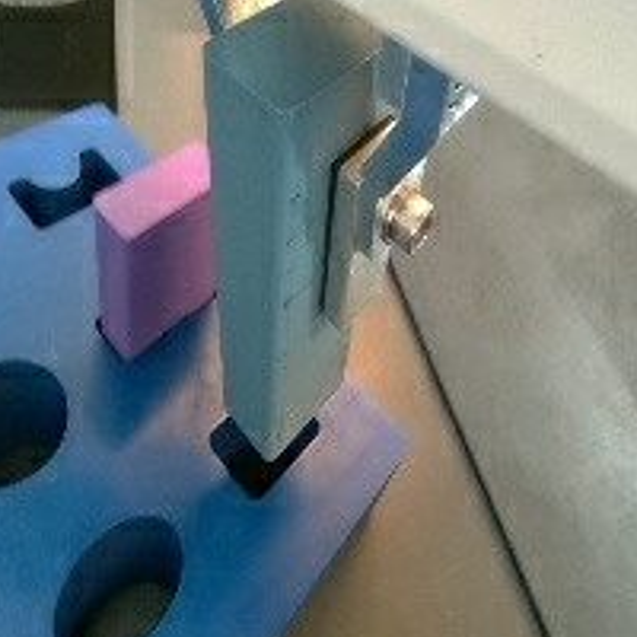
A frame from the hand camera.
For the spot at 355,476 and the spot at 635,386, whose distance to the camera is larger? the spot at 635,386
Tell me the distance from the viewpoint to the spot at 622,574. 23.8 centimeters
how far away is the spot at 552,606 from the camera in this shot 24.5 centimeters
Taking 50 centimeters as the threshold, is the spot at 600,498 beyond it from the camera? nope
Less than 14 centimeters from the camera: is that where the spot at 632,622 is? nope
